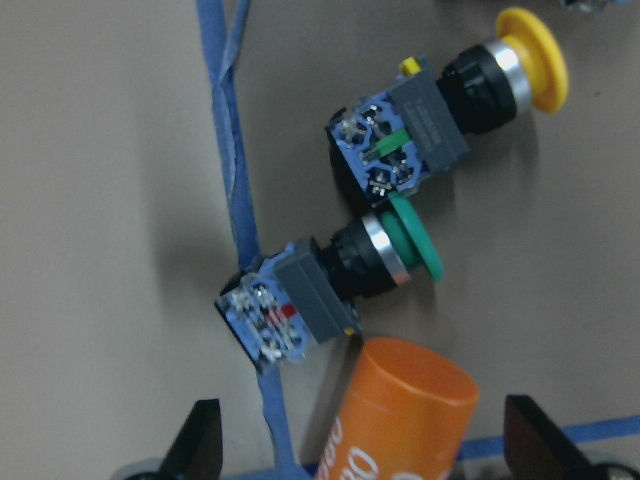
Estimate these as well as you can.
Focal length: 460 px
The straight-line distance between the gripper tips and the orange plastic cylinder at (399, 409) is 14 millimetres.
